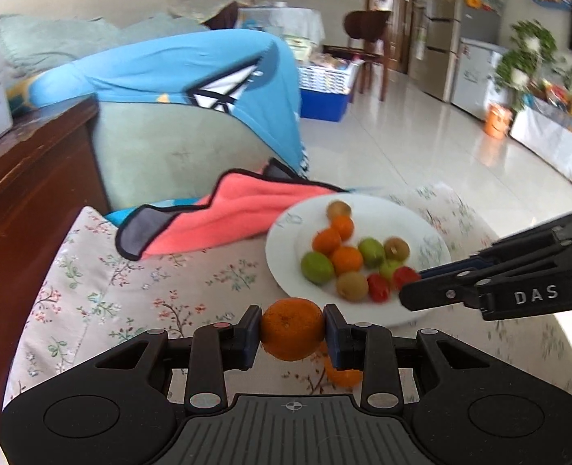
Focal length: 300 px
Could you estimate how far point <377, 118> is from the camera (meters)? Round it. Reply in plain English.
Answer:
From the viewpoint of this photo, point <377, 118> is 1.89 meters away.
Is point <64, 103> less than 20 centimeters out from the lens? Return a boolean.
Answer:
false
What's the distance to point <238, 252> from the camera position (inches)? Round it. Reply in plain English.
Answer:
From the viewpoint of this photo, point <238, 252> is 13 inches away.
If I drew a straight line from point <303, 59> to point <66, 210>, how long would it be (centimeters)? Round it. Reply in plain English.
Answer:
The distance separating point <303, 59> and point <66, 210> is roughly 163 centimeters.
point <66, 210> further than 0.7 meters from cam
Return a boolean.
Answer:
false
